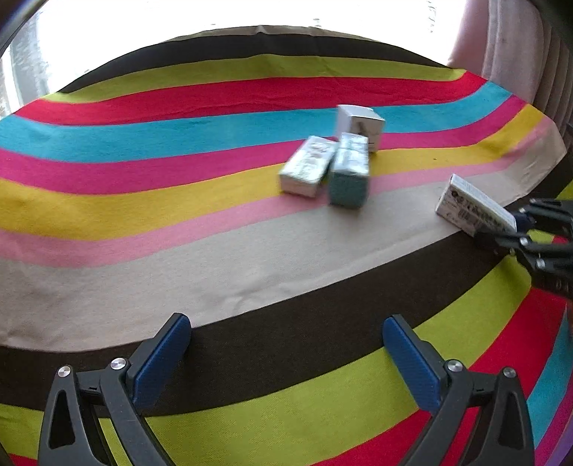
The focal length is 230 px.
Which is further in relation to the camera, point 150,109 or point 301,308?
point 150,109

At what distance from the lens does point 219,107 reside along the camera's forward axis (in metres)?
0.241

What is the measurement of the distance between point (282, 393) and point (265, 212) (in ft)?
0.357

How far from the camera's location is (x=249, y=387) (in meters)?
0.083

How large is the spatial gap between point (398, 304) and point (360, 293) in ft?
0.075

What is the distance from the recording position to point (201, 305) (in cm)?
10.8

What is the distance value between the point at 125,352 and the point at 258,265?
0.298ft

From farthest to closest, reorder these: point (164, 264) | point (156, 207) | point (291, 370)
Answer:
1. point (156, 207)
2. point (164, 264)
3. point (291, 370)

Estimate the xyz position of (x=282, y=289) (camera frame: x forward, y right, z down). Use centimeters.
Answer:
(11.5, -0.2, 2.9)

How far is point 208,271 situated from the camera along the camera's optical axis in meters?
0.121

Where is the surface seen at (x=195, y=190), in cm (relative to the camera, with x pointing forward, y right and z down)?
(16.6, -7.0, -3.3)

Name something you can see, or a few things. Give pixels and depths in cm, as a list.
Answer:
- teal box [348, 169]: 14.2 cm
- silver box [307, 166]: 16.2 cm
- white cube box [360, 124]: 18.7 cm
- striped cloth [215, 281]: 11.7 cm

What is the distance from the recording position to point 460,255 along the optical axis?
129 mm

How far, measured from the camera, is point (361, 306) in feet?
0.357

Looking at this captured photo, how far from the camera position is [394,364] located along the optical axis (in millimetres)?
88

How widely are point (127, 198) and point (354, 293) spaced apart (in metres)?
0.181

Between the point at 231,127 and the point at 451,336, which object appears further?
the point at 231,127

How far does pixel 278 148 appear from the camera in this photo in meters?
0.206
